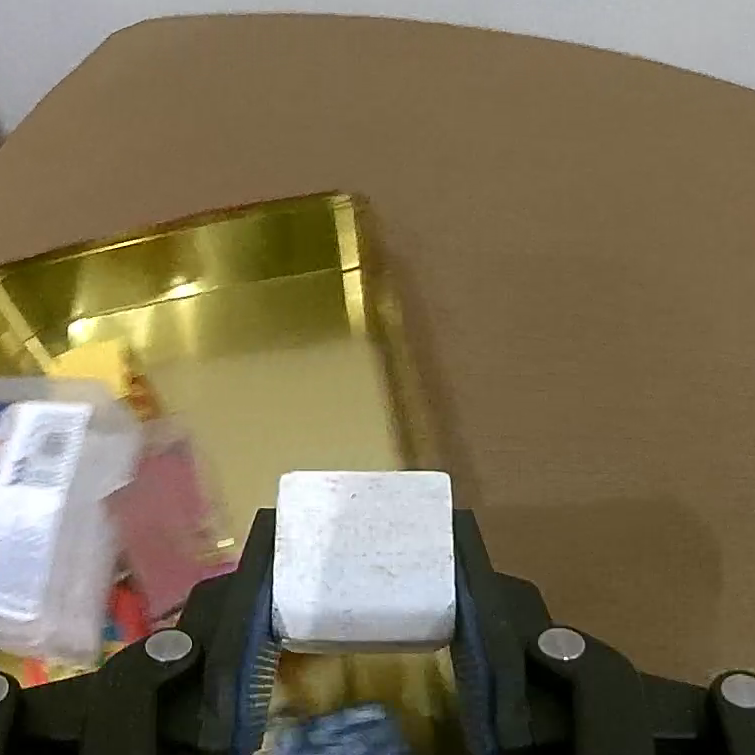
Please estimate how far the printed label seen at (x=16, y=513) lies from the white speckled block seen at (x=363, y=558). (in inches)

The distance is about 5.0 in.

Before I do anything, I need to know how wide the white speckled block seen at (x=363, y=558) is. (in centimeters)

3.0 cm or so.

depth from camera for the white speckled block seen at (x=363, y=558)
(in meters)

It's 0.097 m away.

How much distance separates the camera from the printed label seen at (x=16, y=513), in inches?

I'd estimate 6.5 in.

